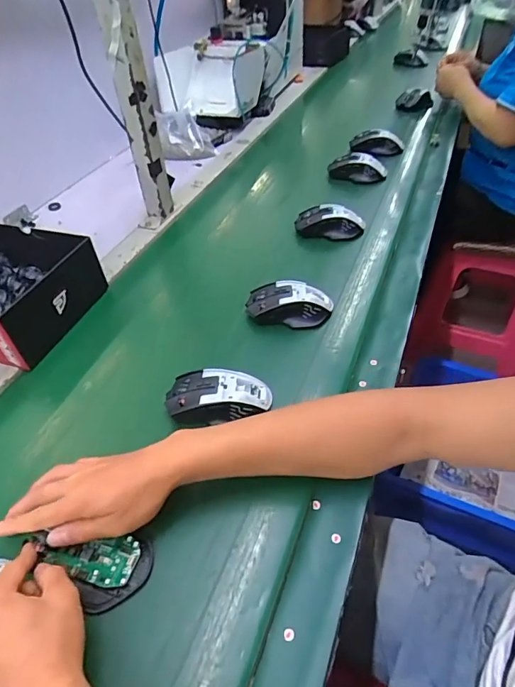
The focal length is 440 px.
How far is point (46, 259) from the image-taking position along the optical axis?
0.683 m

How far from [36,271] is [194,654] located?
1.921 feet

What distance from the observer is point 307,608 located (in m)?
0.361

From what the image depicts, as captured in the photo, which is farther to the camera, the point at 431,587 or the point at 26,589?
the point at 431,587

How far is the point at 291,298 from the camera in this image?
1.908ft

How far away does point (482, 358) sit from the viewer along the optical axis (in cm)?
134.2

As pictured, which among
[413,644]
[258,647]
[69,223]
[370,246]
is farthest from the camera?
[69,223]

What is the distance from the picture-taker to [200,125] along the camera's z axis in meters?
1.054

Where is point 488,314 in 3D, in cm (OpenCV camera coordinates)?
(83.5, -10.6, 159.3)

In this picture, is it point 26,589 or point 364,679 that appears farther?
point 364,679

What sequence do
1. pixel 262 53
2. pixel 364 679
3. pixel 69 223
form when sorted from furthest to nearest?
pixel 262 53, pixel 69 223, pixel 364 679

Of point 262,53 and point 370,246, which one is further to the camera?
point 262,53

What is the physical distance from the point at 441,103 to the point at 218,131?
56.8cm

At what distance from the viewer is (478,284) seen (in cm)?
150.7

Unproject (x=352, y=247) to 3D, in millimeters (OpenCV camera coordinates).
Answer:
(156, -159, 728)

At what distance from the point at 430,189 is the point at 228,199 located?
396 mm

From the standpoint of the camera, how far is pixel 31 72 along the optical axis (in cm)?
78.5

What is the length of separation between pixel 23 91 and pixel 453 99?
98.8 centimetres

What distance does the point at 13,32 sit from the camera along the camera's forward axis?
2.381 ft

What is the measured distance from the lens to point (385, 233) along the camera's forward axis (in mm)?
748

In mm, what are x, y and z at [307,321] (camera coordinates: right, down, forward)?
(67, -30, 587)

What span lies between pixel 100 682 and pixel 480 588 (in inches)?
15.87
